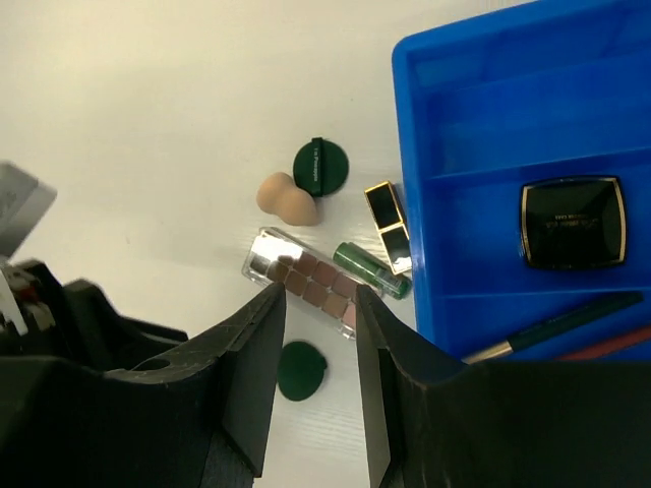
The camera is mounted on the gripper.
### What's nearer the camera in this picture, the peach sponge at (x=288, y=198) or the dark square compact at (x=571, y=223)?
the dark square compact

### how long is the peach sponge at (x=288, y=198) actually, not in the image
about 5.6 cm

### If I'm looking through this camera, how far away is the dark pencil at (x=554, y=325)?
about 28.6 cm

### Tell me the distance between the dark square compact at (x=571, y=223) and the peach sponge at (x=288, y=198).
about 21.7 cm

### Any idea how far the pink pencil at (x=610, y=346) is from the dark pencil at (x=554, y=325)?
about 3.7 cm

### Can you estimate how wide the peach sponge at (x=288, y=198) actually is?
about 3.3 cm

